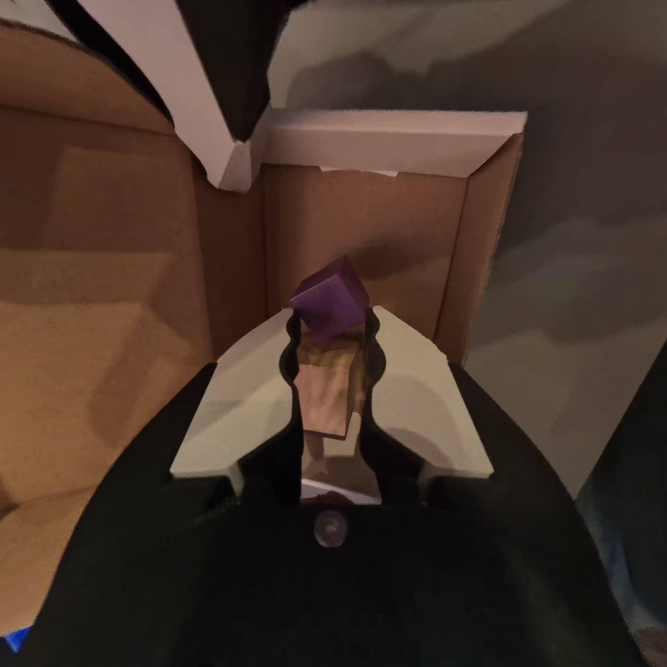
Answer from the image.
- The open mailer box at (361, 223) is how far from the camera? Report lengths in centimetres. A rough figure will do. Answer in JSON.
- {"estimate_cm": 14}
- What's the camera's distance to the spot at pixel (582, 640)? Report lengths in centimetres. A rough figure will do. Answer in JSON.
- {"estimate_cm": 4}
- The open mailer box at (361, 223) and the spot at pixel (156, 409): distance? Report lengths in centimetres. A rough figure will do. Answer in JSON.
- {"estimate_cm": 13}
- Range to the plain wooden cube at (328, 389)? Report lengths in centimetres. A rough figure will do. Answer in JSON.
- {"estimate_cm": 14}
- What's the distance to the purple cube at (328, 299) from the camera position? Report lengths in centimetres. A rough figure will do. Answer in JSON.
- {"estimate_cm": 12}
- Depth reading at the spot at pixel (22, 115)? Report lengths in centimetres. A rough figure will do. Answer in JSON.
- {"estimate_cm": 8}
